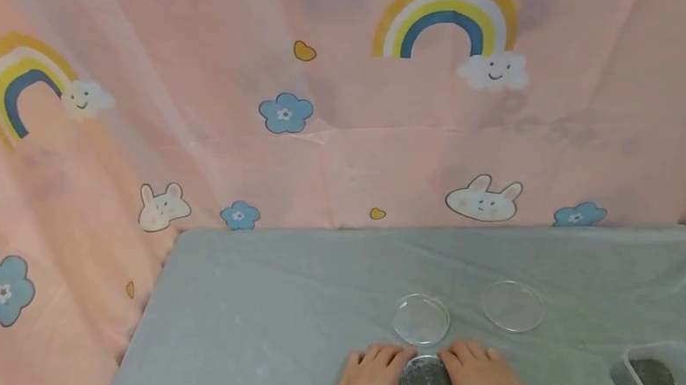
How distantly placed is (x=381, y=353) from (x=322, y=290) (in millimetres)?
165

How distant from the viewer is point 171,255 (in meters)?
0.83

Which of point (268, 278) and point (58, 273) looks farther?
point (268, 278)

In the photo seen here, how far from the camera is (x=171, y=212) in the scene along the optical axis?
2.783 ft

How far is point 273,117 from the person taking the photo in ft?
2.24

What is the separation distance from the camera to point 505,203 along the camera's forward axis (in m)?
0.75

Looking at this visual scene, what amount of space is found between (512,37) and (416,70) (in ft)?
0.42

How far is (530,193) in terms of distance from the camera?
2.390 feet

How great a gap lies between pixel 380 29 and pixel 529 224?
47.5 cm

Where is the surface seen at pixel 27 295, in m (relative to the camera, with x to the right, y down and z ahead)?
(-0.385, 0.140, 0.506)

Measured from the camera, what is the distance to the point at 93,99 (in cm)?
64.7

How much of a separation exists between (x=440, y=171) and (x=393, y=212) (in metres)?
0.14

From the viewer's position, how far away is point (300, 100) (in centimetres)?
66.1

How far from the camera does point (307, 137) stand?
706mm

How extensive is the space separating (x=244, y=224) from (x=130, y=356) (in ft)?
1.05

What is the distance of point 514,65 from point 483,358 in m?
0.44

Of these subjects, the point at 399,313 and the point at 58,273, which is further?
the point at 399,313

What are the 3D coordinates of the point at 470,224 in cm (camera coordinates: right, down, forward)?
(23.7, 6.6, 78.8)

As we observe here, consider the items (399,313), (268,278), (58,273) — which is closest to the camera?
(58,273)

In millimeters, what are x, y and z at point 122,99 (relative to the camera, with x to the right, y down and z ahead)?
(-354, -166, 675)

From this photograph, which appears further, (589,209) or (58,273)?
(589,209)

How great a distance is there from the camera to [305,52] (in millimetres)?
603

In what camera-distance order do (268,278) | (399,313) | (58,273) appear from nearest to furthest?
(58,273)
(399,313)
(268,278)
